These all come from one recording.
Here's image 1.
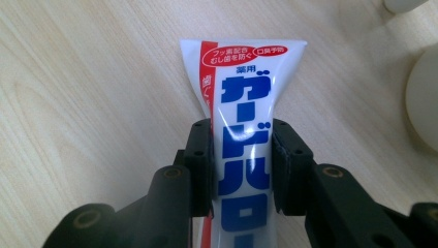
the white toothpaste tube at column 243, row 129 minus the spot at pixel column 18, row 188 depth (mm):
-42
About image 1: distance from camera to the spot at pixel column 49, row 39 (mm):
130
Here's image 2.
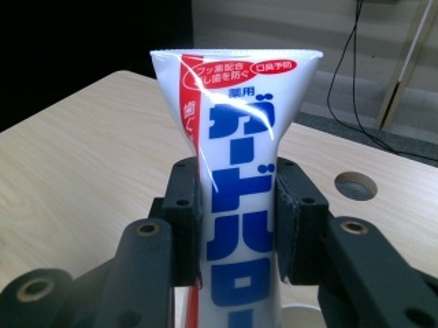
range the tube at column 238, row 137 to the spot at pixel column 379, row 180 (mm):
352
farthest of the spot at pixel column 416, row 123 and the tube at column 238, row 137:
spot at pixel column 416, row 123
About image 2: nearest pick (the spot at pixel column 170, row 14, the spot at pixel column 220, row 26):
spot at pixel column 170, row 14
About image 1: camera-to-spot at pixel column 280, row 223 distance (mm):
125
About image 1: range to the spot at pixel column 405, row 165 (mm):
126
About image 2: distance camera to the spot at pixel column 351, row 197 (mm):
369
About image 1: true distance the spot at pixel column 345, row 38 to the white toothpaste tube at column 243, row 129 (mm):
91
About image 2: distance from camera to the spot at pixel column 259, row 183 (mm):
89
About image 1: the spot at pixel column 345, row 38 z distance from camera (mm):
128
